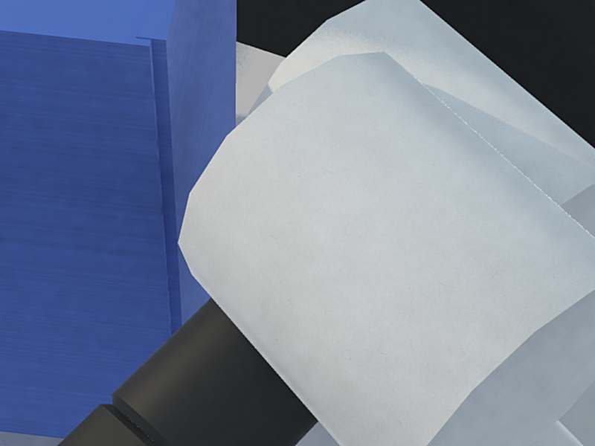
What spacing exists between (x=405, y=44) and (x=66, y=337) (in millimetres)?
261

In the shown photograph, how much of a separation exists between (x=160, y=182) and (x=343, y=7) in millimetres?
838

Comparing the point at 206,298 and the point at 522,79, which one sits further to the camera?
the point at 522,79

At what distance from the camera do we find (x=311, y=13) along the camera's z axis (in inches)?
52.42

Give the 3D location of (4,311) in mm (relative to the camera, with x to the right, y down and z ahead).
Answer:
(-145, 44, 594)

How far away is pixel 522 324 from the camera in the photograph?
0.330m

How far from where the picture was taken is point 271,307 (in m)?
0.372

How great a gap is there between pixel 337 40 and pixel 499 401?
155 millimetres

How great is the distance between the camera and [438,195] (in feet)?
1.167

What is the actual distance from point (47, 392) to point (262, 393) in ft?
0.917

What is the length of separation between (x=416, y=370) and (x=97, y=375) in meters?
0.332

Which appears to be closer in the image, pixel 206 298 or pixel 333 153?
pixel 333 153

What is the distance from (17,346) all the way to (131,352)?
6.0 cm

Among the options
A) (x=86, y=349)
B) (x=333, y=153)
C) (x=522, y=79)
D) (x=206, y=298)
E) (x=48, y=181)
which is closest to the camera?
(x=333, y=153)

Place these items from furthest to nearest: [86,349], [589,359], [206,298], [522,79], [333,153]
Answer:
[522,79] > [206,298] > [86,349] > [589,359] > [333,153]

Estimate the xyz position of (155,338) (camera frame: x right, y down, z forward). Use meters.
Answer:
(-0.071, 0.058, 0.600)

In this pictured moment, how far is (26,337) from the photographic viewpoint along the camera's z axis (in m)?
0.612

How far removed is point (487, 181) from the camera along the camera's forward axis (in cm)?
36.3

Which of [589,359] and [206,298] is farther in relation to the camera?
[206,298]

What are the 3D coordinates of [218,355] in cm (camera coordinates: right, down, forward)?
(-2.7, 4.5, 41.1)

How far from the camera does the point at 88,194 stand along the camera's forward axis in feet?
1.678

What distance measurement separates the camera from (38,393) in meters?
0.659

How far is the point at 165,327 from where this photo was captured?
0.591 m
